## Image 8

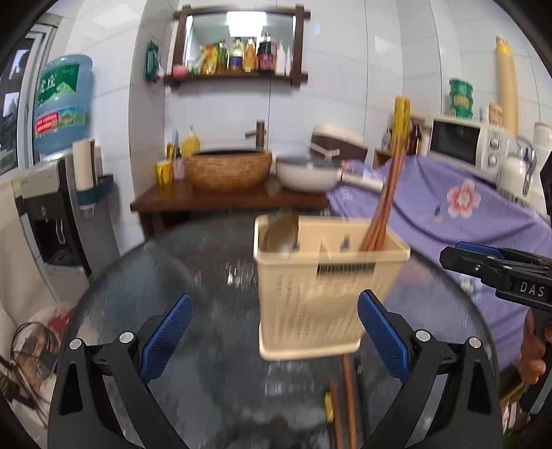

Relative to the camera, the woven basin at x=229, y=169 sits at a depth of 73cm.
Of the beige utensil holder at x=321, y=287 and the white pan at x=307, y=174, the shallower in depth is the beige utensil holder.
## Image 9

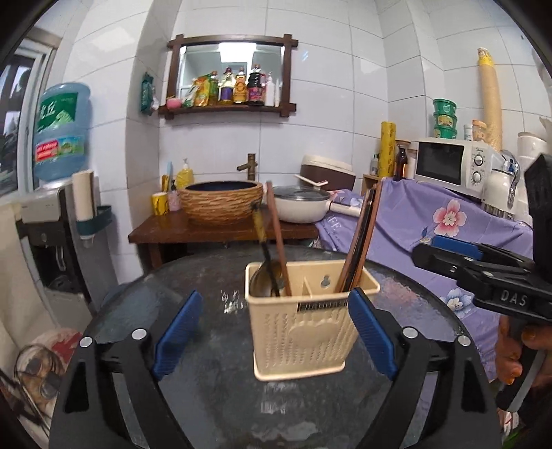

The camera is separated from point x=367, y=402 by 20cm.
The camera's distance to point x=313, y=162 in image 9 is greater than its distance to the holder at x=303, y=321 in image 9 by 81cm.
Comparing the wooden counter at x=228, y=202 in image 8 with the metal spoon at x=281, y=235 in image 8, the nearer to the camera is the metal spoon.
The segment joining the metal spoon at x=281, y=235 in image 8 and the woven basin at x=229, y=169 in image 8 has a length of 61cm.
